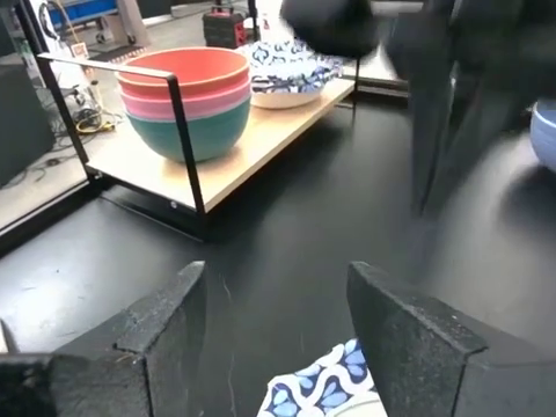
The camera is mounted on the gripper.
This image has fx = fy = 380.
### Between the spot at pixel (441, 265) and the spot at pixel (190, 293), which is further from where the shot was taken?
the spot at pixel (441, 265)

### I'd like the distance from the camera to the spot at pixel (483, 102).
about 165 mm

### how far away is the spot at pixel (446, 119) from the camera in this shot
about 176 mm

